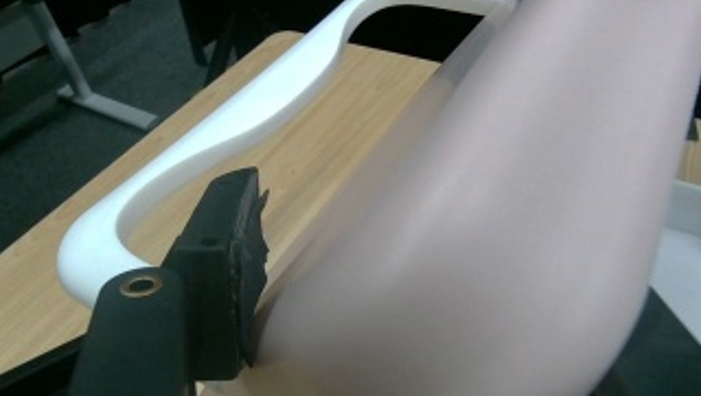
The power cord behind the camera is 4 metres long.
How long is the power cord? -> 4 metres
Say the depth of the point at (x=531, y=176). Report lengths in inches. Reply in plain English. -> 2.9 inches from the camera.
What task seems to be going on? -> Handling a pale, smooth object
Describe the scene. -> A black gripper jaw is close to a smooth, pale pinkish object that fills much of the right side. A curved white loop, like a handle, extends over a light wood surface. Dark flooring and a pale metal leg are visible in the background.
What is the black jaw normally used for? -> Gripping objects
